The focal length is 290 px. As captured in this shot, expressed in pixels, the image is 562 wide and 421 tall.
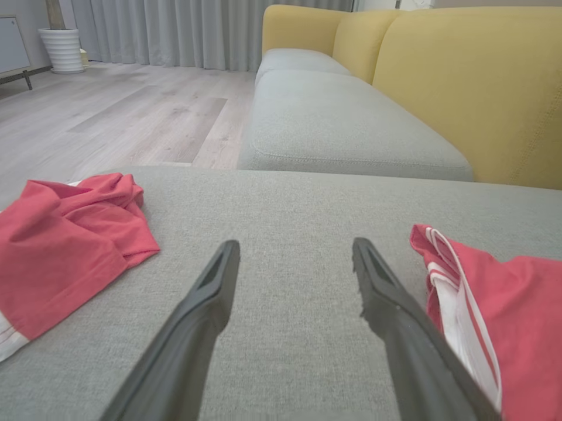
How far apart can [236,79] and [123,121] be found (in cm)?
167.8

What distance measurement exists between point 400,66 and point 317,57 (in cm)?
111.3

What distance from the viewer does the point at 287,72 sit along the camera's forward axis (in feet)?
4.56

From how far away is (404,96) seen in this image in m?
1.14

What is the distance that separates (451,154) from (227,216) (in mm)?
606

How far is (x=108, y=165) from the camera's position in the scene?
1.26 m

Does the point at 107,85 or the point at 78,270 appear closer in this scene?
the point at 78,270

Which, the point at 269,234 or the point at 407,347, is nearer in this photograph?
the point at 407,347

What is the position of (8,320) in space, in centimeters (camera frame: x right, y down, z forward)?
(-19.3, 7.8, 19.7)

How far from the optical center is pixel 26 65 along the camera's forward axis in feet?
7.01

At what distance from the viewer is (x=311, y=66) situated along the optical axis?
1.72 meters

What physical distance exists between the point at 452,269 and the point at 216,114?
78.41 inches

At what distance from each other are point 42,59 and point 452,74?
3.48 meters

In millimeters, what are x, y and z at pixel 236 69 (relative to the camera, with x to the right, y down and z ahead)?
(-542, -1720, 3559)

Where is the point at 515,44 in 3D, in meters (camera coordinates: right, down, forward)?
(0.538, -0.383, 0.623)

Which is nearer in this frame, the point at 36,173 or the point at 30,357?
the point at 30,357

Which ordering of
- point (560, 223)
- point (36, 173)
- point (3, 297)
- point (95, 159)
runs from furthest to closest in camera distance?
point (95, 159)
point (36, 173)
point (560, 223)
point (3, 297)

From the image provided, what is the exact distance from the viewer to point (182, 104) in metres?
2.12

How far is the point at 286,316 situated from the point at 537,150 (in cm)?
68.5

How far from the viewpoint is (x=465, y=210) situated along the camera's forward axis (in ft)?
1.24

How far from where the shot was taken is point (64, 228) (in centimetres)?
23.5

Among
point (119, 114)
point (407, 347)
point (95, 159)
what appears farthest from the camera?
point (119, 114)

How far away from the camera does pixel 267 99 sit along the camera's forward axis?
96.0 cm
